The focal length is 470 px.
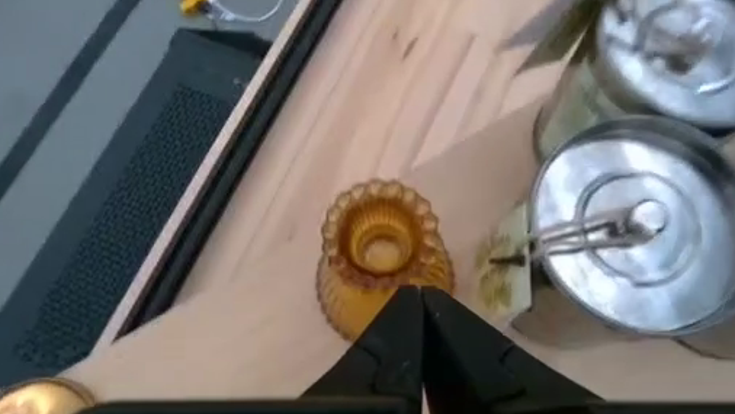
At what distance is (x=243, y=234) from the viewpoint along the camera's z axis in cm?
39.9

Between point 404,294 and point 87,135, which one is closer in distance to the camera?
point 404,294

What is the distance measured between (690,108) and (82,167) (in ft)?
4.973

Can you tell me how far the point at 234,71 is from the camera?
643 mm

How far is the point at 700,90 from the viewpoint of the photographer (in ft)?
0.548

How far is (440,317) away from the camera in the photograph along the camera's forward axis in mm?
85

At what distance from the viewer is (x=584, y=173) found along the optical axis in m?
0.162

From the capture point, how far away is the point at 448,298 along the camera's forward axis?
0.314ft

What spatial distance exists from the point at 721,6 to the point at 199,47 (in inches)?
24.47

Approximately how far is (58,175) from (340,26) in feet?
4.058

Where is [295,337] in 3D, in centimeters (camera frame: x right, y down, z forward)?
(-3.5, 6.4, 22.9)

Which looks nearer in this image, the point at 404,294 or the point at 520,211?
the point at 404,294

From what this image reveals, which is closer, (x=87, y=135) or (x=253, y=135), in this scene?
(x=253, y=135)

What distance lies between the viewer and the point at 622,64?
0.171 metres

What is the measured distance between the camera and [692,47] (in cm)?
17.2

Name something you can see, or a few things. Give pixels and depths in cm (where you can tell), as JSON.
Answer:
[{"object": "amber glass holder", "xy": [378, 254]}, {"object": "paper tag", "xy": [506, 260], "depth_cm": 15.7}, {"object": "holder stand silver tins", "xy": [644, 225], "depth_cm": 14.8}, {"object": "dark grille", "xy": [128, 212], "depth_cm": 58.4}, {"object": "pale wooden shelf", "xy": [420, 71], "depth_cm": 44.3}]

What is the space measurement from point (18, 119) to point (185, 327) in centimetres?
154.9

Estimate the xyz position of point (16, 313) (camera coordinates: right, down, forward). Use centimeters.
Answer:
(-41.5, 12.6, 55.5)
